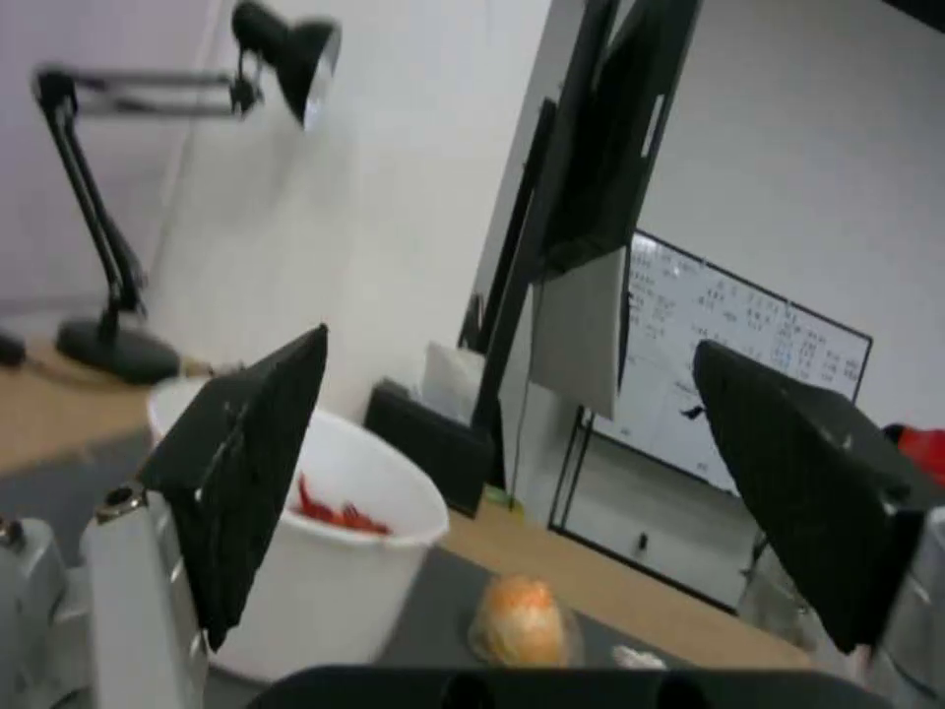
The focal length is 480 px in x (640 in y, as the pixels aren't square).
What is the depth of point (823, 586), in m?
0.085
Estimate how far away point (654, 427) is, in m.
2.974
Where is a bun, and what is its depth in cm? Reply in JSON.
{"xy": [521, 620], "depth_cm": 41.9}
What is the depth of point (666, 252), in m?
2.912
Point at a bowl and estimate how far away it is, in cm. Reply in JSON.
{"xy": [335, 580], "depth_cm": 29.2}
